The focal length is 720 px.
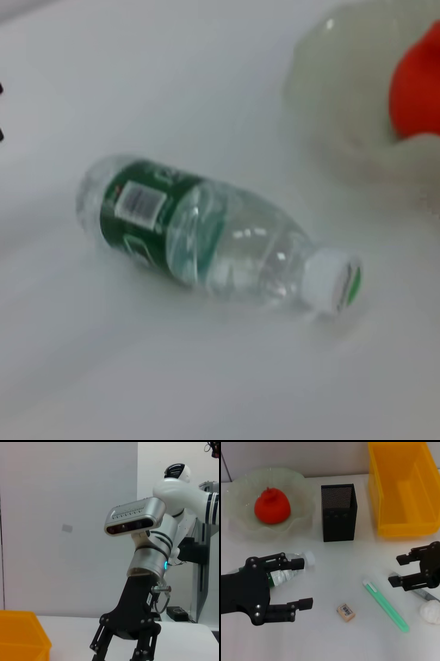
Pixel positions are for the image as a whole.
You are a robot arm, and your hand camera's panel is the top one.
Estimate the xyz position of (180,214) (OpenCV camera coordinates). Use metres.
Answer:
(-0.021, -0.003, 0.384)

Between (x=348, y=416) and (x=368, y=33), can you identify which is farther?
(x=368, y=33)

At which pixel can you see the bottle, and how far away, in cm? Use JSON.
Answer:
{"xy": [206, 235], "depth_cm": 37.8}

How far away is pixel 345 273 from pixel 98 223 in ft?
0.502

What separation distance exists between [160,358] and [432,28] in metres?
0.255

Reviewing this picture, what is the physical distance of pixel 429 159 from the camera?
394 millimetres

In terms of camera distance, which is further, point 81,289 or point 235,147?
point 235,147

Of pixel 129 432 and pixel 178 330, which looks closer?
pixel 129 432

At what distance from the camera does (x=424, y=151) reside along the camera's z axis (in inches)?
15.08

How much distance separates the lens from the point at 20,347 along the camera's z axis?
0.410m

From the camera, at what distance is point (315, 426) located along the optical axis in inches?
12.92

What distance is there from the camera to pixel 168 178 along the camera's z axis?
40.2 cm

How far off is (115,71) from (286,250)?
1.169ft

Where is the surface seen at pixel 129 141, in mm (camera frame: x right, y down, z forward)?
(-70, -61, 563)

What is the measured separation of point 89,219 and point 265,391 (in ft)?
0.499

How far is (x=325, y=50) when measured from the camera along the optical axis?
1.662ft

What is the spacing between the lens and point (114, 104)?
24.25 inches

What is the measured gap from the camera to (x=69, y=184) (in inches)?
20.97
